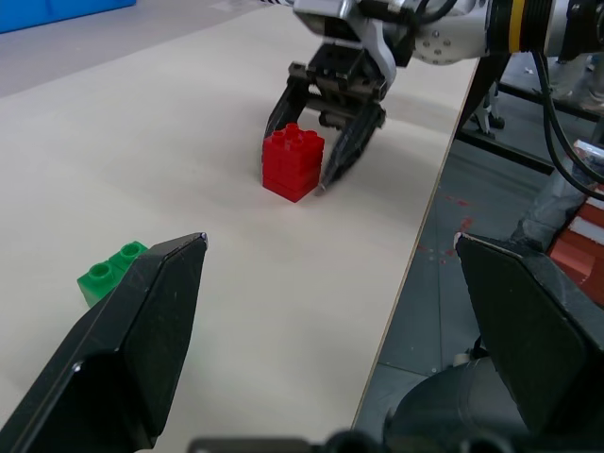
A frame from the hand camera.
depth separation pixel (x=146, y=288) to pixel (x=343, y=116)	0.230 meters
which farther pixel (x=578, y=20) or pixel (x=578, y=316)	pixel (x=578, y=20)
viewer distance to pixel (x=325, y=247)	0.232 meters
